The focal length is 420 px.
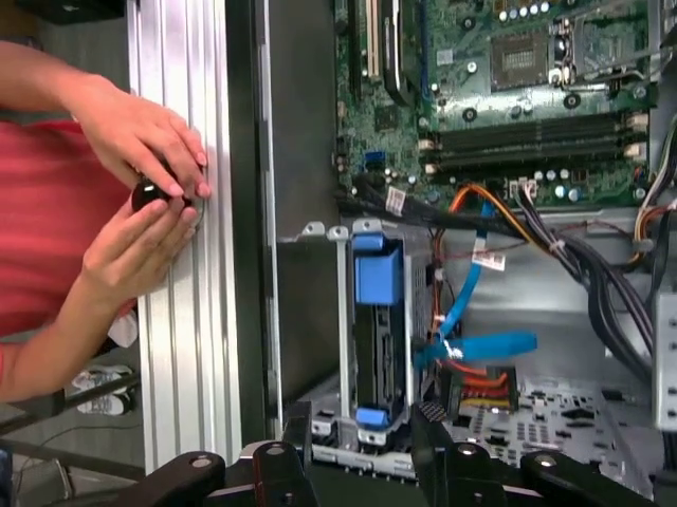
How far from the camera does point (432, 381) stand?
1.022 feet

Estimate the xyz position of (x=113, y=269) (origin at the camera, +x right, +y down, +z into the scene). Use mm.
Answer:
(-238, 12, 446)

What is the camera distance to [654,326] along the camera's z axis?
0.19m

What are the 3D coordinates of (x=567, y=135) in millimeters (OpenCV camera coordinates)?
(175, -93, 314)

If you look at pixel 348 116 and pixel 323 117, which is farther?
pixel 348 116

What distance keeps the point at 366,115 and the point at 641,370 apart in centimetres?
28.6

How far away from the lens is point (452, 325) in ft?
1.01

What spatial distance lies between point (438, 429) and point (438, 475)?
18 mm

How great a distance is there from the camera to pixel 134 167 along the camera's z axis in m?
0.44

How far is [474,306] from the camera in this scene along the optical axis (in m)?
0.37

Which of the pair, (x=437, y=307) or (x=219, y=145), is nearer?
(x=437, y=307)

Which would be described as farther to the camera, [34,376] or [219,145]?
[34,376]

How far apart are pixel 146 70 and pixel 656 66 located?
52.1cm

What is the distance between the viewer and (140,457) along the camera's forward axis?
65.70 inches

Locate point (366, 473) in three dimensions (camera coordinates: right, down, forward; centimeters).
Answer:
(1.7, 12.1, 23.5)

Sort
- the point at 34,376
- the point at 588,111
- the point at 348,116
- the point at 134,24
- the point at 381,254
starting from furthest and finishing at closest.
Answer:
the point at 34,376 > the point at 134,24 > the point at 348,116 > the point at 588,111 > the point at 381,254

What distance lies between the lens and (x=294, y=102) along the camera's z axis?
0.977ft

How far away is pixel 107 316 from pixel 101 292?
0.06 metres

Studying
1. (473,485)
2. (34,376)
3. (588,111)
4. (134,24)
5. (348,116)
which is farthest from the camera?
(34,376)

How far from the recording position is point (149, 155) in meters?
0.43

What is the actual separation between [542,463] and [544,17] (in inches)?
13.41

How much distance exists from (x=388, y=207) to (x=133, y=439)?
1785 mm

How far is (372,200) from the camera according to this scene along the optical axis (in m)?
0.32
